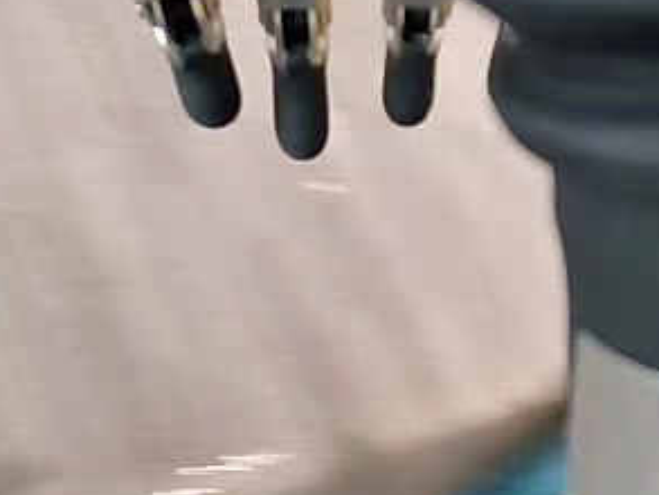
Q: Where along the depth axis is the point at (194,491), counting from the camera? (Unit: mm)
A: Approx. 557 mm
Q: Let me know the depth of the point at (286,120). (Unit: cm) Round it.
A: Approx. 18 cm
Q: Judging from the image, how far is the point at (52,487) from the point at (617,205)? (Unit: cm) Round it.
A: Approx. 53 cm
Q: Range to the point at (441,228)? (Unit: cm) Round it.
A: Approx. 81 cm
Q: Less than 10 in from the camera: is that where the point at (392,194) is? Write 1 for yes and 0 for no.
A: 0
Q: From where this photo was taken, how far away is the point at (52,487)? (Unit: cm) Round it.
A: Approx. 51 cm
